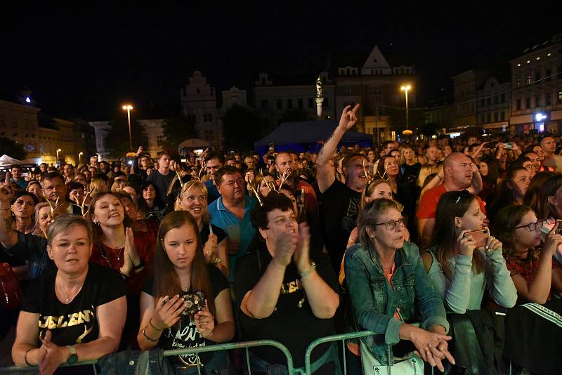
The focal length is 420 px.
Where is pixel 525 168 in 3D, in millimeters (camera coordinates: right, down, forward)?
(3115, -237, 5387)

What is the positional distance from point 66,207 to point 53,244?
3.57 metres

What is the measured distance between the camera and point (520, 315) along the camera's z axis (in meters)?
2.98

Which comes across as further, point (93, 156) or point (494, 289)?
point (93, 156)

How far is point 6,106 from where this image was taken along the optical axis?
53.8 m

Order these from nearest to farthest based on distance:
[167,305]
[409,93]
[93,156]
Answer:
1. [167,305]
2. [93,156]
3. [409,93]

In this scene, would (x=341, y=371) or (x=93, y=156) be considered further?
(x=93, y=156)

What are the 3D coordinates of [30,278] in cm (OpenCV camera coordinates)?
(-230, 84, 389)

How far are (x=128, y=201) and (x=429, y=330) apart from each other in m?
3.43

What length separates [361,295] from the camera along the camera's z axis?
289 cm

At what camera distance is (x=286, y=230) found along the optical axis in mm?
2502

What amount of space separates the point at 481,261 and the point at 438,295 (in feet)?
1.46

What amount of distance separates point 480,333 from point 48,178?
20.5 ft

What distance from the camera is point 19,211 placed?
4855 mm

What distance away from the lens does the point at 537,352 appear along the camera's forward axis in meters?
2.90

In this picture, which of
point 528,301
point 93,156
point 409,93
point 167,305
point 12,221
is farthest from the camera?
point 409,93

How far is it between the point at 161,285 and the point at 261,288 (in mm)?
796

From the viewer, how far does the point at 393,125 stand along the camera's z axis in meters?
53.7

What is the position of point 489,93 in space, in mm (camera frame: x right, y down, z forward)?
(29284, -13239, 59312)

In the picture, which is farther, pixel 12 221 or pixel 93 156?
pixel 93 156

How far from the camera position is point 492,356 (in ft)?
9.35

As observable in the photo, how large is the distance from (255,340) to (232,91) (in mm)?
59771

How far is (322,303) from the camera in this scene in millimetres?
2625
